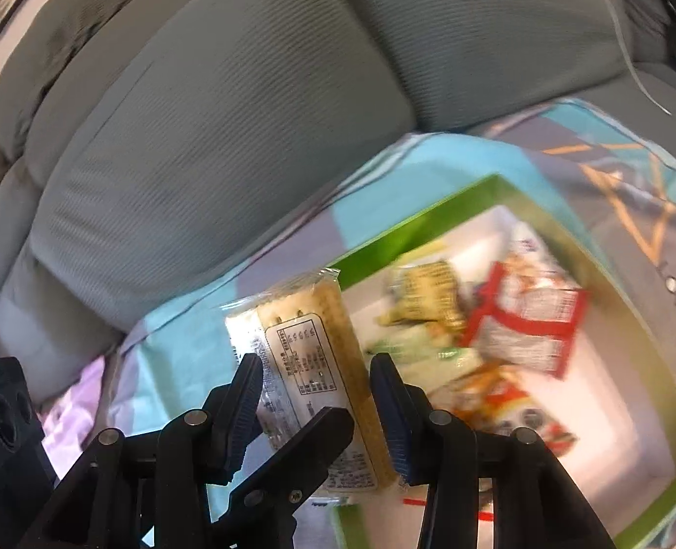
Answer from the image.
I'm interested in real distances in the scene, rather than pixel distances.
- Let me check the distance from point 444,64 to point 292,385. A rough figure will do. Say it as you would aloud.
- Forty-one centimetres.
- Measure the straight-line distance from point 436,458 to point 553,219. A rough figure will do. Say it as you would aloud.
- Seventeen centimetres.
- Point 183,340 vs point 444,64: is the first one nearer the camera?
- No.
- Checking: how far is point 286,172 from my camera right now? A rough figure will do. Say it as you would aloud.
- Thirty-six centimetres.
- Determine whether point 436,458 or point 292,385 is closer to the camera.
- Point 436,458.
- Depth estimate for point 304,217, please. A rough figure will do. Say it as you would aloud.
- Forty centimetres.
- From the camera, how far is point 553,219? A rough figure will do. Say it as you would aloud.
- Sixteen centimetres.
